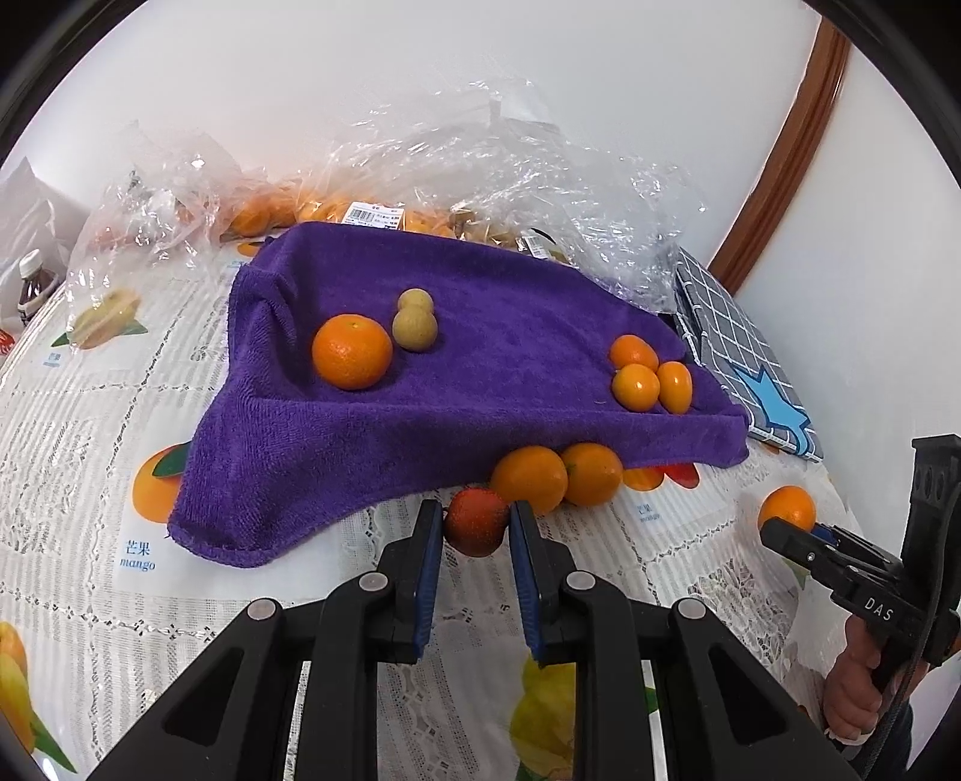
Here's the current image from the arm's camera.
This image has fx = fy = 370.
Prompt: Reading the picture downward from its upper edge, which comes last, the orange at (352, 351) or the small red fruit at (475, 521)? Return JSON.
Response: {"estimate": "the small red fruit"}

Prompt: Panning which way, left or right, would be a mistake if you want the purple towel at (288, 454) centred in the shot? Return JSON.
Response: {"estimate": "right"}

